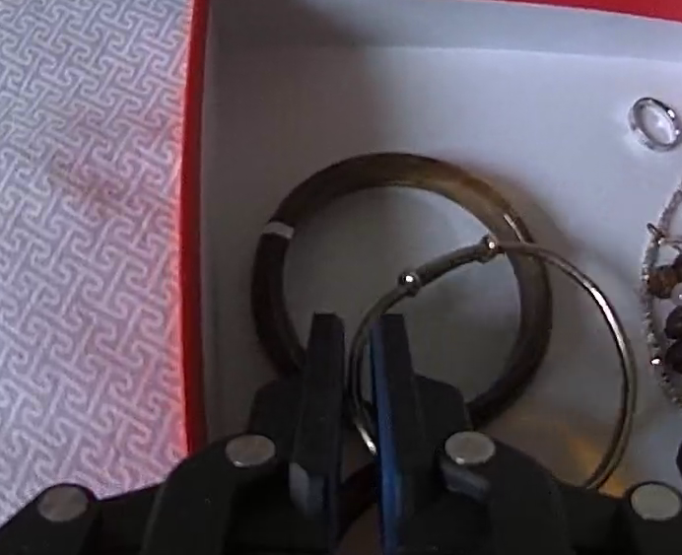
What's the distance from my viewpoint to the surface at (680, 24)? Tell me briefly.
It's roughly 17.9 centimetres from the lens.
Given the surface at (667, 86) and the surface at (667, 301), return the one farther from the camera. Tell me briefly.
The surface at (667, 86).
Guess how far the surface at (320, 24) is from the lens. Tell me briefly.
Roughly 16.7 centimetres from the viewpoint.
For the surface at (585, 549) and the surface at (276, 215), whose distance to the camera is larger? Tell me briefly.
The surface at (276, 215) is more distant.
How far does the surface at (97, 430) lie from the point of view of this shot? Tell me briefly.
Somewhere near 13.1 centimetres.
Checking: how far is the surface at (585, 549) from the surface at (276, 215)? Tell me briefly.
About 10.3 centimetres apart.
